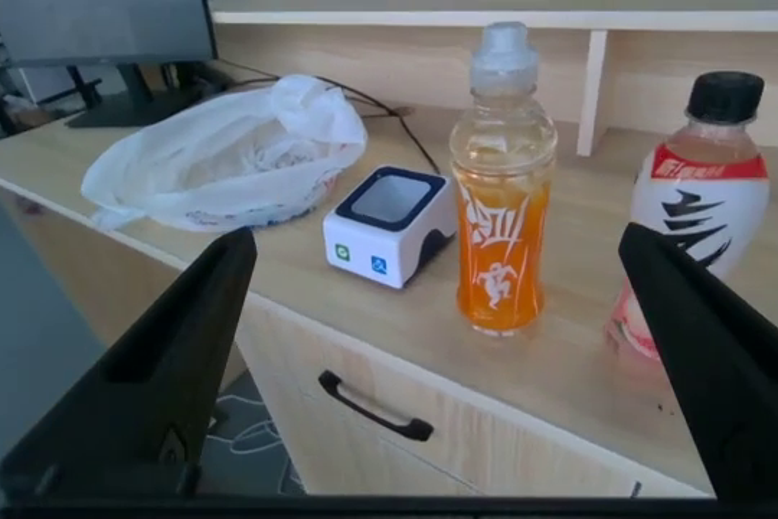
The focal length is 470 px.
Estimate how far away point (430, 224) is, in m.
0.445
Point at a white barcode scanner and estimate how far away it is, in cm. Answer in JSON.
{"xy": [386, 228], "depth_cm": 42.1}
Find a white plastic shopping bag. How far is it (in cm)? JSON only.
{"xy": [229, 156], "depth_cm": 70.9}
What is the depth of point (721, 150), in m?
0.214
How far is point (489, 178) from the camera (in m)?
0.279
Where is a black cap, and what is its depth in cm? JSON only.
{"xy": [726, 98], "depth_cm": 20.3}
